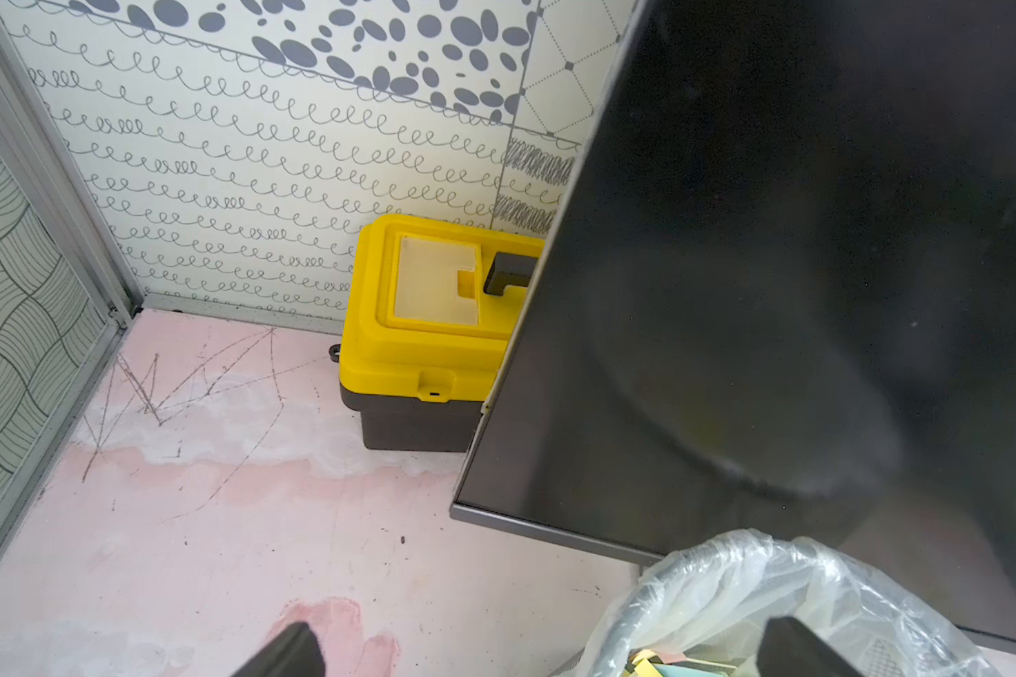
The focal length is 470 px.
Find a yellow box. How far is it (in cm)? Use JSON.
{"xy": [406, 355], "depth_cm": 36.8}
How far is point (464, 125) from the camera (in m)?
0.42
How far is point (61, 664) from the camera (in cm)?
33.9
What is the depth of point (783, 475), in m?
0.23
